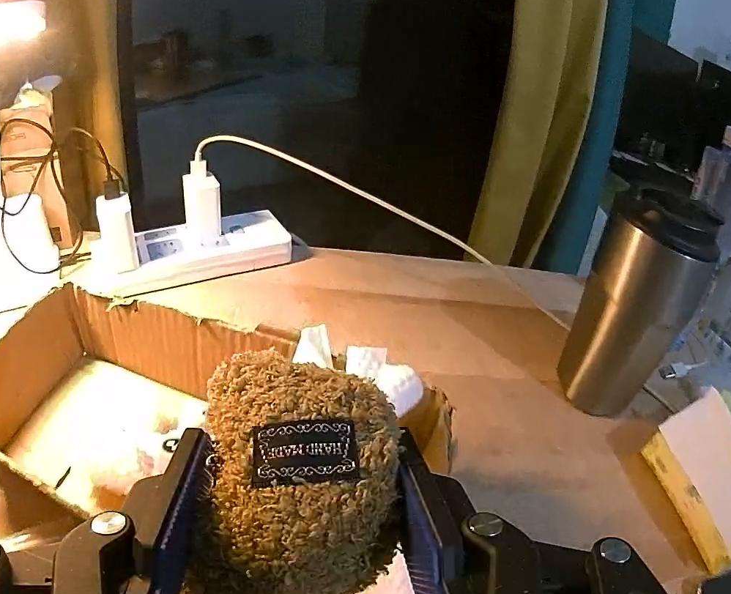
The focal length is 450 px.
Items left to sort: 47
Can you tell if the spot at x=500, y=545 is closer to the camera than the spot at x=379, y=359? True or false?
true
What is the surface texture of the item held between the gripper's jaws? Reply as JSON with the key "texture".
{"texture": "fuzzy"}
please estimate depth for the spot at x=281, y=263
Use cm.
43.0
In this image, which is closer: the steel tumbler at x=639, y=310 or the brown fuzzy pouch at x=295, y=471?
brown fuzzy pouch
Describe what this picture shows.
A gripper holds a fuzzy brown item above an open cardboard box on a wooden table, with a power strip and a metal tumbler nearby.
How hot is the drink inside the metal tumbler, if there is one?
Can't tell from the photo
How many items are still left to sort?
There are 47 items left to sort.
